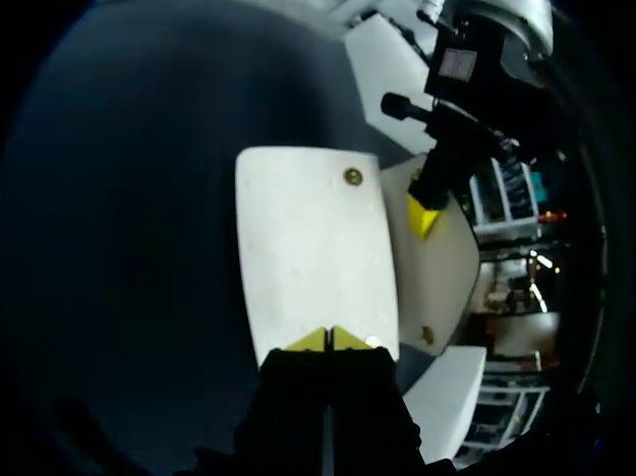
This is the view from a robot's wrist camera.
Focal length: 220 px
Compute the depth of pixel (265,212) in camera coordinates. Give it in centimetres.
About 16.6 centimetres.
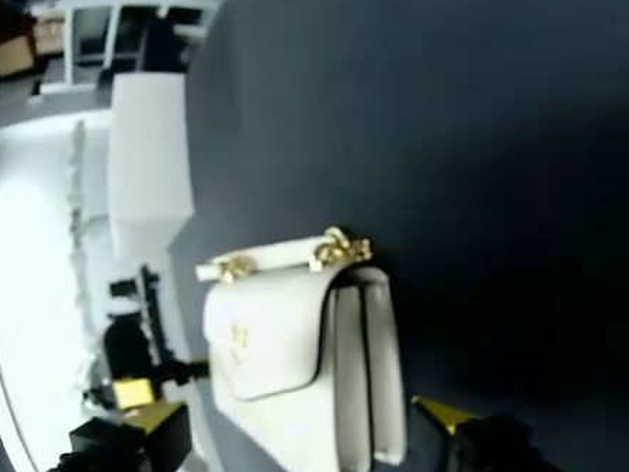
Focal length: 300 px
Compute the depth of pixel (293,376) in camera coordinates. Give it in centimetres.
About 14.6 centimetres.
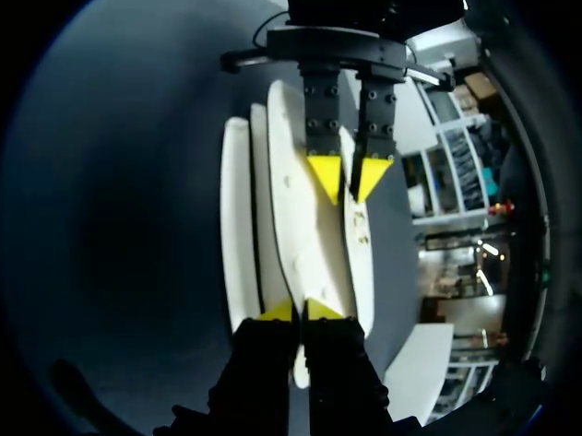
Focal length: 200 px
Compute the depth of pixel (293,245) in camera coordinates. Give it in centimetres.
About 10.8 centimetres.
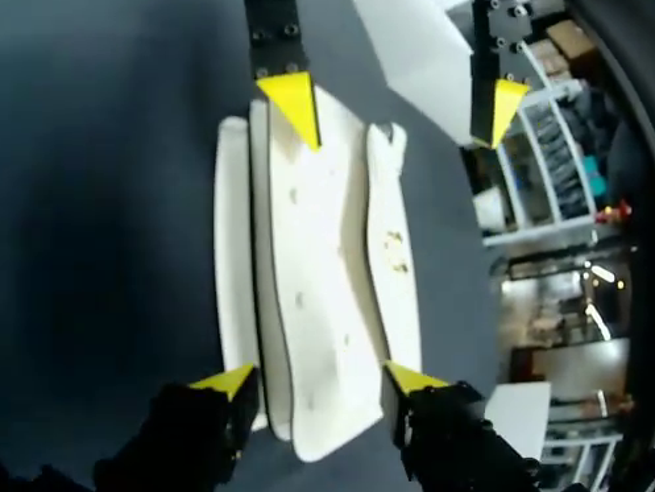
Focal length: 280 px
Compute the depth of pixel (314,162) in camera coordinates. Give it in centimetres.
About 14.9 centimetres.
